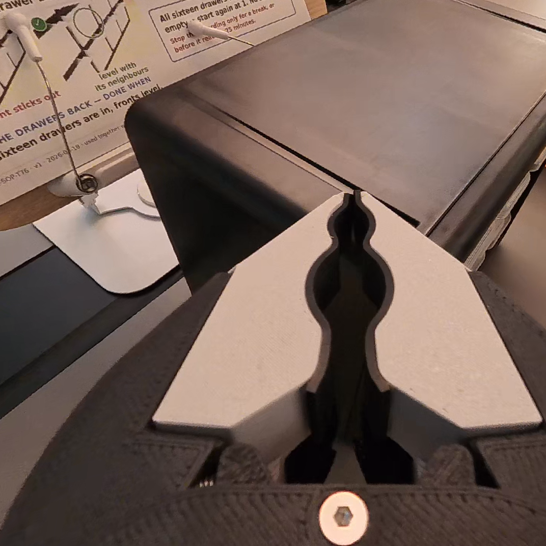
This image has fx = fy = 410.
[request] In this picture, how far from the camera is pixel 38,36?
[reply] About 0.250 metres.
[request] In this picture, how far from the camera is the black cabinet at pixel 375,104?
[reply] About 0.187 metres.
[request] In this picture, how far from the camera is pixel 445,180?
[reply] About 0.155 metres.
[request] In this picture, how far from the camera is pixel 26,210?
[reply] About 0.283 metres.
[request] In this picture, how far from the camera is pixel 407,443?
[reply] About 0.075 metres.
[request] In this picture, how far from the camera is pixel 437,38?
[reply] About 0.223 metres.
